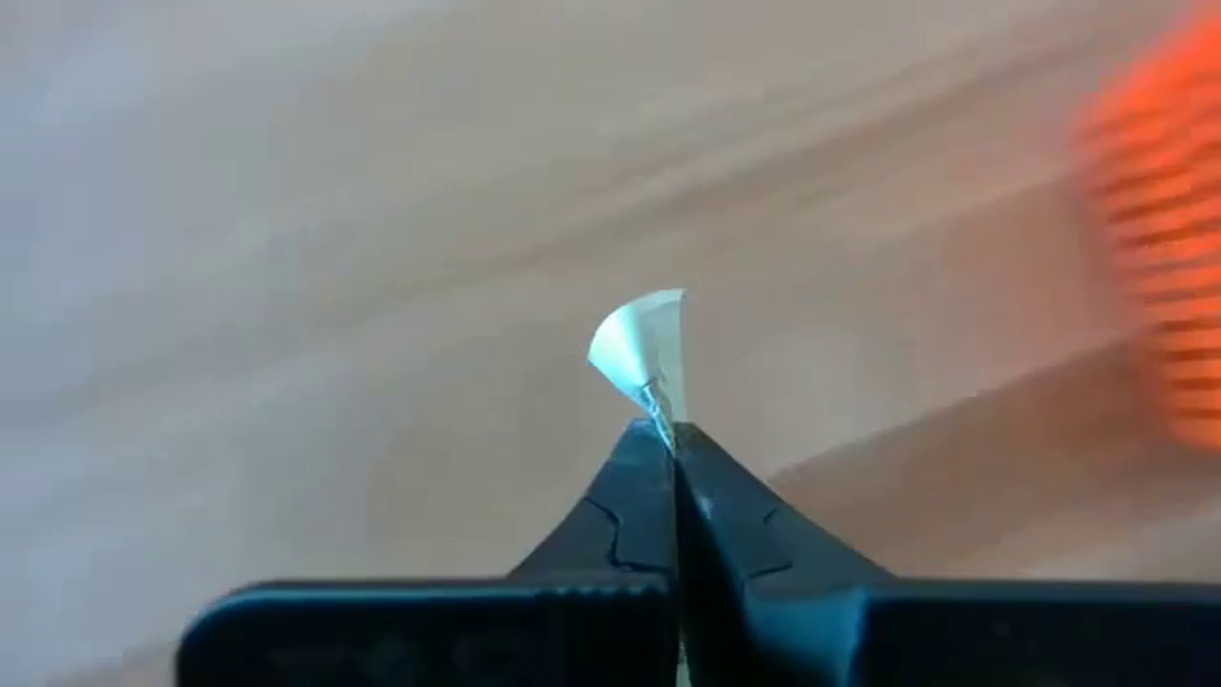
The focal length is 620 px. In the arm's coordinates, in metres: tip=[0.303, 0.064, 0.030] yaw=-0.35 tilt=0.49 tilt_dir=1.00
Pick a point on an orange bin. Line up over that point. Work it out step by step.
Orange bin: pixel (1155, 121)
Going straight down, the gripper lands at: (642, 451)
Gap right in the image ≈ 0.116 m
Gap up in the image ≈ 0.074 m
Image right, in the arm's axes = (cos(yaw), sin(yaw)) = (cos(-0.35), sin(-0.35)) = (0.939, -0.343)
Image up, in the arm's axes = (-sin(yaw), cos(yaw)) = (0.343, 0.939)
Move = gap right × image right + gap up × image up = 0.116 × (0.939, -0.343) + 0.074 × (0.343, 0.939) = (0.134, 0.030) m
Goal = tip + move = (0.303, 0.064) + (0.134, 0.030) = (0.437, 0.094) m
Distance to move = √(0.134² + 0.030²) = 0.137 m
Lined up before moving (within 0.02 m)? 0.137 ≥ 0.02, so no
